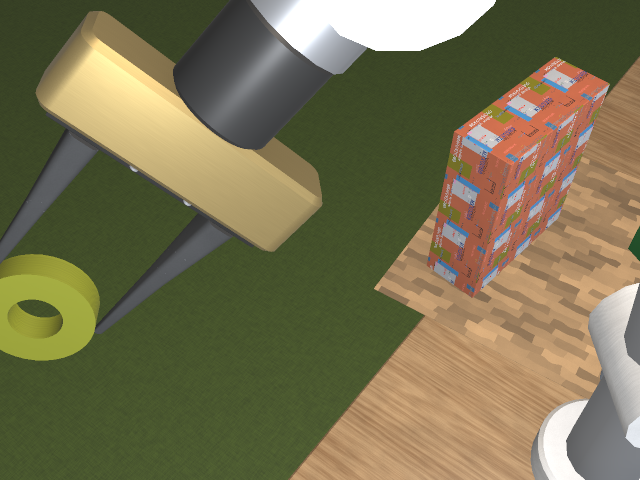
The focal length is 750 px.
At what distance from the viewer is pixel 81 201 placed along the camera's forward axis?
1809mm

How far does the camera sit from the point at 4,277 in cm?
42.9

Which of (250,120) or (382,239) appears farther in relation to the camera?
(382,239)

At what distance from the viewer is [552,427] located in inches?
26.48

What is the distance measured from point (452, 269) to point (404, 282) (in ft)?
0.179

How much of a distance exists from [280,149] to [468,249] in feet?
1.310

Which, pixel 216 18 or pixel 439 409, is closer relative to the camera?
pixel 216 18

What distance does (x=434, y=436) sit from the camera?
702mm

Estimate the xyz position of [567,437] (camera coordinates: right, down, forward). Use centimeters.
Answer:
(22.1, 17.6, 66.6)

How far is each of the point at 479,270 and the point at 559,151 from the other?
14.4cm

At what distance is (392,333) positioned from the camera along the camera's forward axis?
1.576 metres

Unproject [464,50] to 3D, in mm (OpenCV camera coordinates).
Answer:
(438, -575, 2263)

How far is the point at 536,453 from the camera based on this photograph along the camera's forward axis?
2.188 feet

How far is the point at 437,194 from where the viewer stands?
1.853 m

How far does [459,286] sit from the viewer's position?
81.4 cm

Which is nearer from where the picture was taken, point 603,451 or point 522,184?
point 603,451

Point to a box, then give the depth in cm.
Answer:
(512, 173), 67.7 cm

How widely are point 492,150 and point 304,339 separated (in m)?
0.952
